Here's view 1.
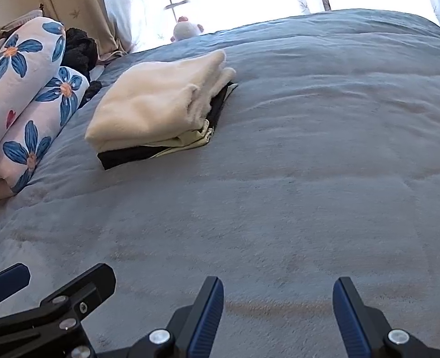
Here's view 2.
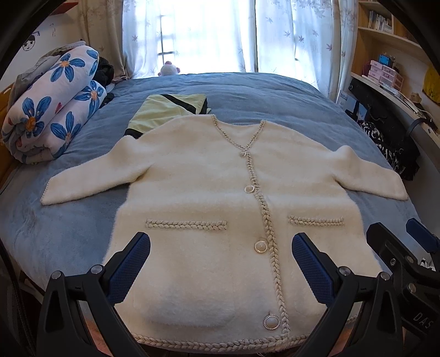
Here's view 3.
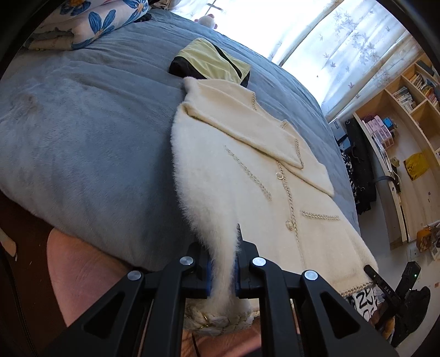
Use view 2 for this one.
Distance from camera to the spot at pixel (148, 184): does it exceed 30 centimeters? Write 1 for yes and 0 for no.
1
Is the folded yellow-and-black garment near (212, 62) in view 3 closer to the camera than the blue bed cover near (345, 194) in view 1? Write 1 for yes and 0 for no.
0
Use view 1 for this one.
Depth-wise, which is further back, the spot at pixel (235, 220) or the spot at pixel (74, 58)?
the spot at pixel (74, 58)
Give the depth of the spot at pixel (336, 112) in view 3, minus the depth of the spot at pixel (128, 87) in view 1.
63.5 centimeters
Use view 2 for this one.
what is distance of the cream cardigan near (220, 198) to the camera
32.6 centimeters
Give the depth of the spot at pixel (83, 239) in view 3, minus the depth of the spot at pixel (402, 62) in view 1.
-37.8 centimeters
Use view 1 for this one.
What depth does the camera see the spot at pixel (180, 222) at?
38.1 centimeters
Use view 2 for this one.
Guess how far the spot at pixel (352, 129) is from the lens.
60.5 centimeters
